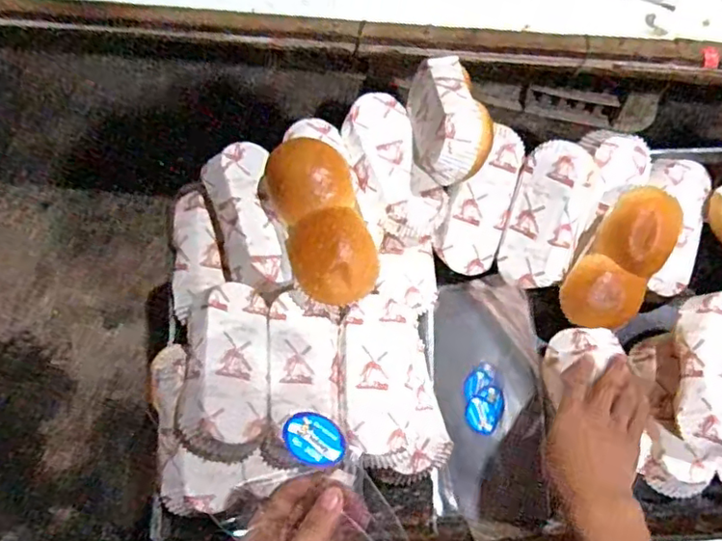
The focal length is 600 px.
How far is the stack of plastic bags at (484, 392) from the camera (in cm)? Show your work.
Edges: (481, 278), (497, 539)
Physical span ≈ 26.2 cm
Apparent span = √((497 − 481)² + (539 − 278)²) = 261 px
Distance from the camera = focal length × physical span / apparent span = 600 × 26.2 / 261 = 60.2 cm
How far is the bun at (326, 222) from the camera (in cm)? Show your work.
Edges: (287, 138), (355, 303)
Physical span ≈ 15.5 cm
Apparent span = √((355 − 287)² + (303 − 138)²) = 178 px
Distance from the camera = focal length × physical span / apparent span = 600 × 15.5 / 178 = 52.2 cm
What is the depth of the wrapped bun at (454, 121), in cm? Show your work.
Edges: (440, 57), (459, 183)
Physical span ≈ 12.0 cm
Apparent span = √((459 − 440)² + (183 − 57)²) = 127 px
Distance from the camera = focal length × physical span / apparent span = 600 × 12.0 / 127 = 56.7 cm
